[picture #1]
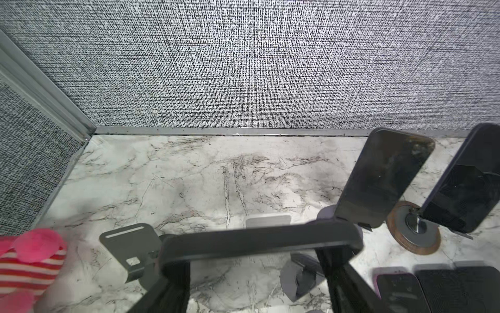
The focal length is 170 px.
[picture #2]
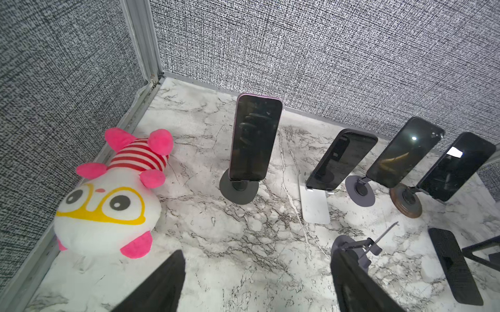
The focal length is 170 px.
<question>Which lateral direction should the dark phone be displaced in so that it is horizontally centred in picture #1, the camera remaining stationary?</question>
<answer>left</answer>
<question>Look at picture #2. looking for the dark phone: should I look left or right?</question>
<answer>right</answer>
